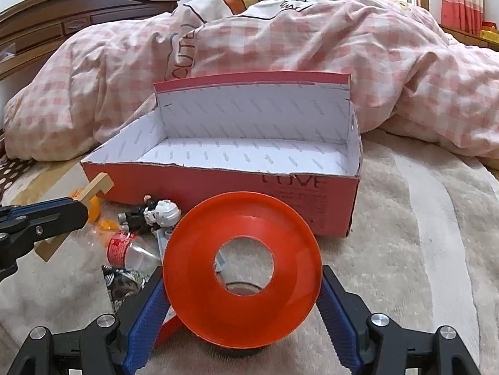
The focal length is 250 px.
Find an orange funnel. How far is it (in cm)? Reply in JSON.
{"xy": [199, 298], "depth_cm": 9.9}
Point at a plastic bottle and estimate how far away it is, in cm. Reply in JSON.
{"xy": [129, 251], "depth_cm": 17.5}
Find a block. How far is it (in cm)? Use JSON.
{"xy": [99, 185], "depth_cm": 15.7}
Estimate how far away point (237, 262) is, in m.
0.191
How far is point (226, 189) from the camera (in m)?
0.193
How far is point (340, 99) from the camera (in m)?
0.267
